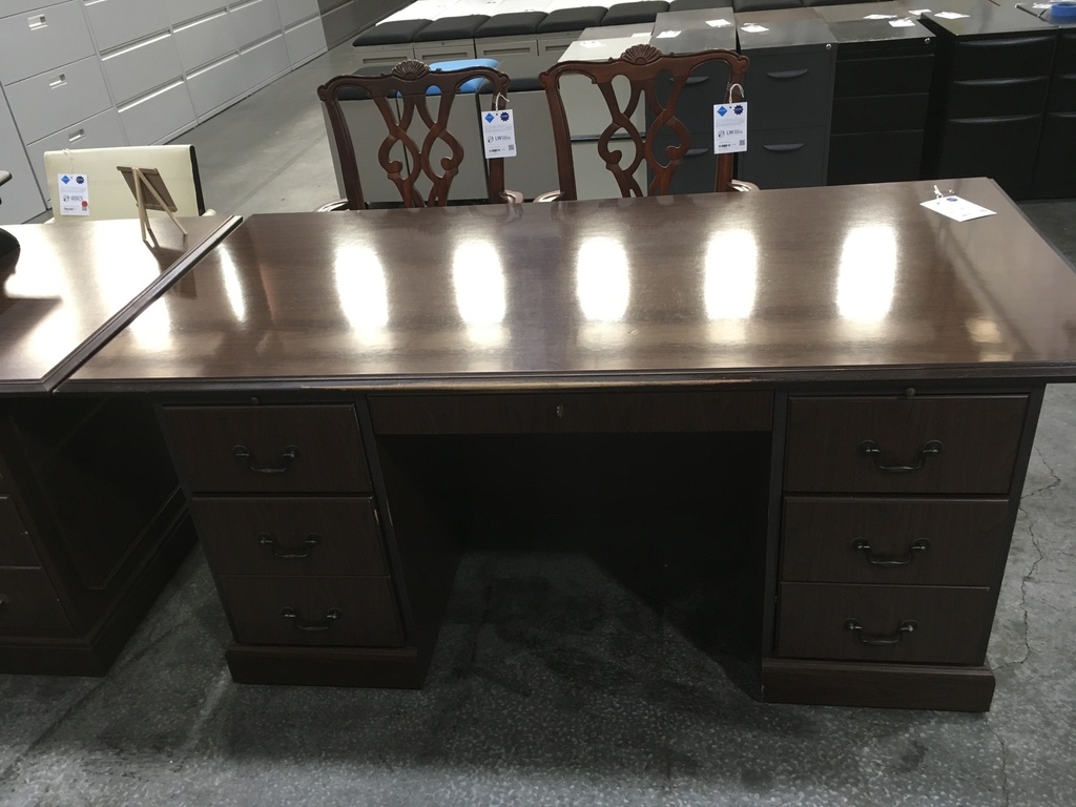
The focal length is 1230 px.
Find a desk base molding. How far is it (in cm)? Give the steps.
Position in the image: (876, 684)
Edges: (762, 680), (992, 690)
Size in pixels = √((992 - 762)² + (690 - 680)²) = 230 px
Actual size ≈ 46.0 cm
Depth = focal length · actual size / size in pixels = 1230 · 46.0 / 230 = 246.0 cm
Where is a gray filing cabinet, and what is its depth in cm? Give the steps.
Position in the image: (697, 90)
Edges: (691, 191), (699, 11)
Size in pixels = √((699 - 691)² + (191 - 11)²) = 180 px
Actual size ≈ 66.9 cm
Depth = focal length · actual size / size in pixels = 1230 · 66.9 / 180 = 457.1 cm
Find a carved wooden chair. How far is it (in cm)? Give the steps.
Position in the image: (659, 109)
Edges: (553, 136), (743, 97)
Size in pixels = √((743 - 553)² + (136 - 97)²) = 194 px
Actual size ≈ 48.5 cm
Depth = focal length · actual size / size in pixels = 1230 · 48.5 / 194 = 307.5 cm
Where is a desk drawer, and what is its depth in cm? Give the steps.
Position in the image: (571, 413)
Edges: (373, 416), (770, 410)
Size in pixels = √((770 - 373)² + (416 - 410)²) = 397 px
Actual size ≈ 71.2 cm
Depth = focal length · actual size / size in pixels = 1230 · 71.2 / 397 = 220.6 cm
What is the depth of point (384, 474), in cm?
236.4
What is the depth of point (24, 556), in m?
2.57
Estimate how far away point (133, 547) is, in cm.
287.4
